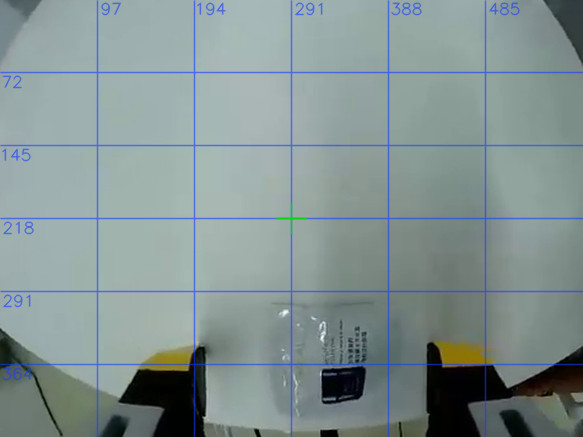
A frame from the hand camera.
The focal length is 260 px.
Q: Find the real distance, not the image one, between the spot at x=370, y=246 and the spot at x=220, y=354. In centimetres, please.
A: 9.2 centimetres or so.
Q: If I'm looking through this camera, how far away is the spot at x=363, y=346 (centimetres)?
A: Approximately 11.0 centimetres.
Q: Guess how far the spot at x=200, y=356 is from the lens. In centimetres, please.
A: It's roughly 9.7 centimetres from the lens.
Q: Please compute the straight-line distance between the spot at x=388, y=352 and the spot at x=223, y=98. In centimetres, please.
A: Estimated: 15.6 centimetres.
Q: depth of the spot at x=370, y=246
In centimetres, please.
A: I'd say 11.4 centimetres.
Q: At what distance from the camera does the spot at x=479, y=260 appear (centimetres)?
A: I'd say 10.8 centimetres.
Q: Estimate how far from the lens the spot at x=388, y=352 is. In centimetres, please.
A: Maybe 10.8 centimetres.
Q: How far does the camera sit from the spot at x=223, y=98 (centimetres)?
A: It's 12.6 centimetres away.
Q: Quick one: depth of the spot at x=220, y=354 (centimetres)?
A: 11.5 centimetres.
